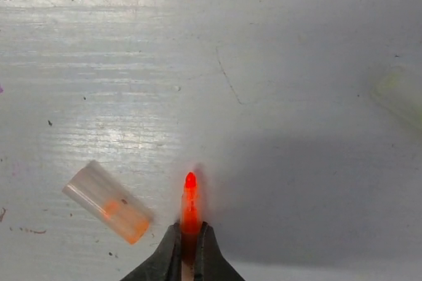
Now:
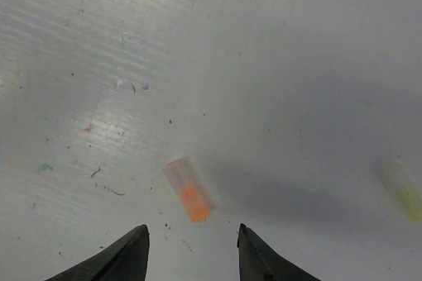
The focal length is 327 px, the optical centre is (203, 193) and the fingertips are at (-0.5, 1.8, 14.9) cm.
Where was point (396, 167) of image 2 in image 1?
[397, 74]
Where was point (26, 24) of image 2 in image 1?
out of view
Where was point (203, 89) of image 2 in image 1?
[66, 64]
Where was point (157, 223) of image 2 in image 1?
[100, 254]
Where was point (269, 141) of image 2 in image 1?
[187, 103]
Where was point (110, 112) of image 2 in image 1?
out of view
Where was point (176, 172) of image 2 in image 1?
[84, 186]
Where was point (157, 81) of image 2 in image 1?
[8, 76]
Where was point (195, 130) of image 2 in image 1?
[85, 124]
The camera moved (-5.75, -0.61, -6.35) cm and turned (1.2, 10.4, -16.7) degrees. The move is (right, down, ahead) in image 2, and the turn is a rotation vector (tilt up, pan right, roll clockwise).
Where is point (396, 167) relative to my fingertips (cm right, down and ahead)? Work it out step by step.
Match in image 1: (397, 74)
Lens distortion: small
With the camera's turn undone = (397, 74) rotated by (-1.2, -10.4, 16.7) degrees = (345, 139)
Disparity in x = 345 − 396 = -51 px
Pixels from centre = 345 − 203 = 142 px
Depth = (focal length × move right − pixels from centre × move ahead) / disparity = (327 × (-5.75) − 142 × (-6.35)) / (-51) = (-1880.25 − (-901.7)) / (-51) = -978.55 / (-51) = 19.2 cm
Right of the camera ≈ 11.5 cm
Down from the camera ≈ -1.5 cm
From the fingertips = (right, down, depth) − fingertips = (11.5, -1.5, 19.2) − (-0.5, 1.8, 14.9) = (12.0, -3.3, 4.3) cm
If I closed now, would that point be between the fingertips? no
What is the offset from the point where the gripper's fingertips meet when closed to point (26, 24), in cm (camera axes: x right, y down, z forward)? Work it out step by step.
Match in image 1: out of view, so can't triangulate
Estimated depth ≈ 16.8 cm
Right of the camera ≈ -9.3 cm
Down from the camera ≈ -8.8 cm
From the fingertips = (right, down, depth) − fingertips = (-9.3, -8.8, 16.8) − (-0.5, 1.8, 14.9) = (-8.8, -10.6, 1.9) cm
If I closed now, would that point be between the fingertips? no
